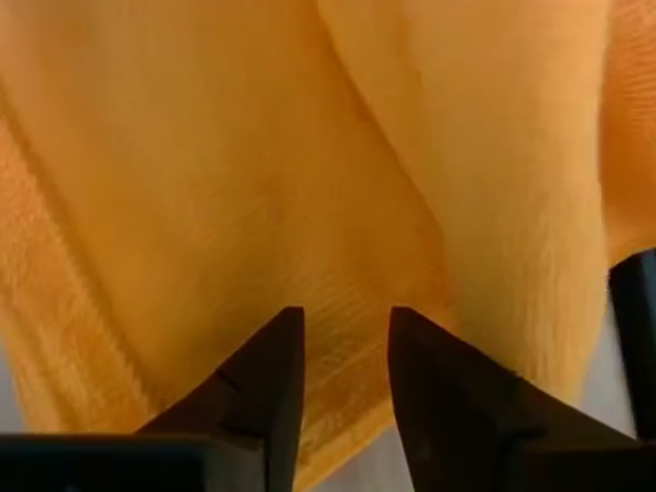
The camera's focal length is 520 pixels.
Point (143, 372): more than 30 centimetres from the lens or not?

no

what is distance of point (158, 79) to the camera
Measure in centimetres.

~12.0 centimetres

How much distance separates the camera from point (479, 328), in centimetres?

~10.8 centimetres

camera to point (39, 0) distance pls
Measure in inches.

~4.4 inches

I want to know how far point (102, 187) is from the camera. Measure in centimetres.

~11.1 centimetres

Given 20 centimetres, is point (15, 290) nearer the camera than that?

yes

